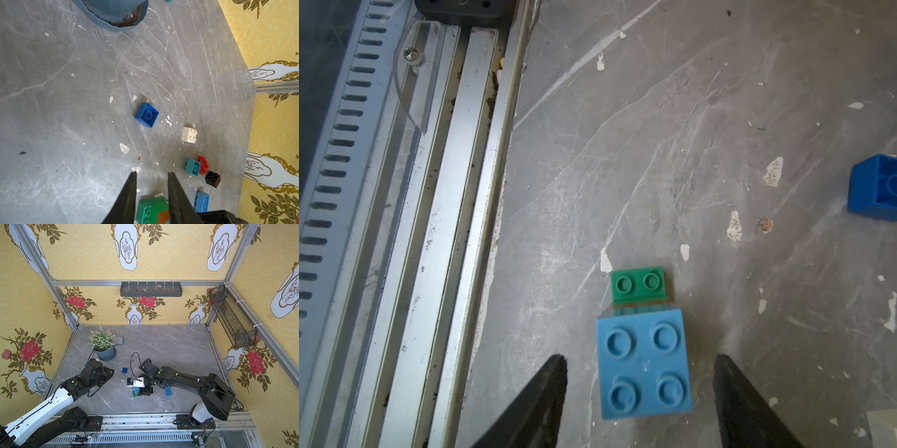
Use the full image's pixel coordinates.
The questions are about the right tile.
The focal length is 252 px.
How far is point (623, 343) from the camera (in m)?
0.090
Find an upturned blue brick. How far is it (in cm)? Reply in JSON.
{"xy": [889, 188], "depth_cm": 15.9}
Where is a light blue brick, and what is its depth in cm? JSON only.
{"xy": [643, 366], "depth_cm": 8.8}
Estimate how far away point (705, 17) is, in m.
0.203
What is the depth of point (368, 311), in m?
0.162
